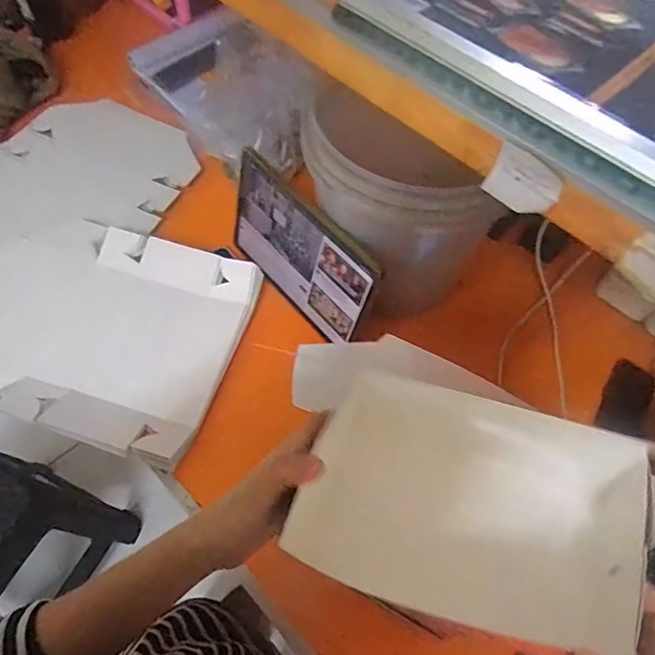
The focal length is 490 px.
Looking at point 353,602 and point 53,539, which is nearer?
point 353,602

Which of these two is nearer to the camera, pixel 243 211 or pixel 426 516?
pixel 426 516

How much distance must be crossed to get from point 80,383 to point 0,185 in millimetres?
403

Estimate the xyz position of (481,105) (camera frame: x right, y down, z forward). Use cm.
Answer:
(11.8, -17.0, 37.4)

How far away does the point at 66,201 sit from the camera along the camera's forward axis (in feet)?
2.952

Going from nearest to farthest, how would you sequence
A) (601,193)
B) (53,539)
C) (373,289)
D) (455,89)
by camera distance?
(601,193) < (455,89) < (373,289) < (53,539)

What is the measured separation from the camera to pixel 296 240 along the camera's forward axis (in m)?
0.611

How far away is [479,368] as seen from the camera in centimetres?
65.6

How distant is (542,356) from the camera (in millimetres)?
660

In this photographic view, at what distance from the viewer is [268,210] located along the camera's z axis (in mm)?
634

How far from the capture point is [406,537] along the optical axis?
0.379m

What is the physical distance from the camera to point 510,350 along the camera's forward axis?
663 mm

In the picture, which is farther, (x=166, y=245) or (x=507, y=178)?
(x=166, y=245)

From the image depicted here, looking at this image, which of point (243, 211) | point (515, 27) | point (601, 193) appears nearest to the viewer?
point (601, 193)

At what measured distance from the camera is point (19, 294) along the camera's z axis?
635 millimetres

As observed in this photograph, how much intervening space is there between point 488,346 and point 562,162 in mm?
339

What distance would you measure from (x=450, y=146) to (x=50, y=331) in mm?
538

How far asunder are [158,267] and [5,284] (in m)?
0.192

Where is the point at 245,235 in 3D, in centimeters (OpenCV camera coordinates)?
(-11.7, -13.1, 69.4)

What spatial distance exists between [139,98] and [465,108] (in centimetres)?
80.6

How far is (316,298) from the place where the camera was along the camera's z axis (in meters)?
0.640

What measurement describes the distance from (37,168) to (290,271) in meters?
0.504

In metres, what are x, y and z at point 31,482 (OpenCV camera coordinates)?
(-0.539, 0.282, 0.887)
